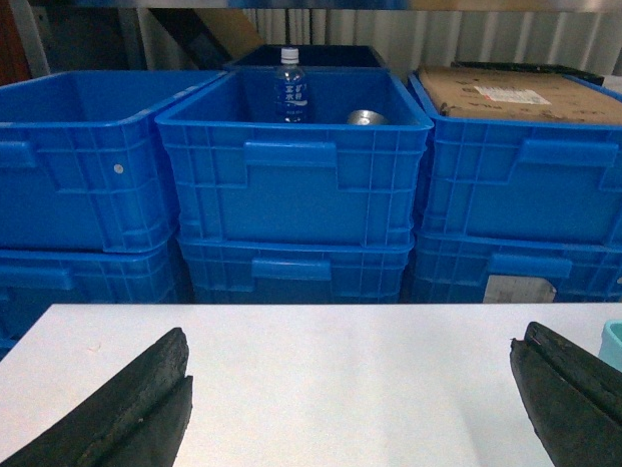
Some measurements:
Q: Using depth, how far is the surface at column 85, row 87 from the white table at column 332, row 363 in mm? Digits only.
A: 674
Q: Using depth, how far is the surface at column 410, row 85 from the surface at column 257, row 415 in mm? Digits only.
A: 578
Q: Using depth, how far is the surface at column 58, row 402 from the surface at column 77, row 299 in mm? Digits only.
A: 185
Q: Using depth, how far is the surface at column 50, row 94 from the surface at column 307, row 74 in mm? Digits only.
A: 450
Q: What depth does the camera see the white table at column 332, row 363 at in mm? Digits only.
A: 420
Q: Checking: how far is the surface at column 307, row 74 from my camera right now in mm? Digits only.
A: 797
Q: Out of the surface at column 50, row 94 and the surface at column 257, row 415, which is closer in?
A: surface at column 257, row 415
